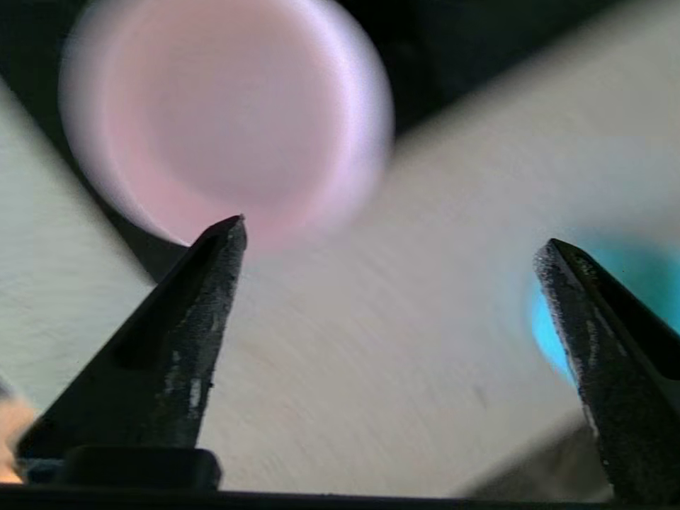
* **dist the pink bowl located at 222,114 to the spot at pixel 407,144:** 10.9 cm.
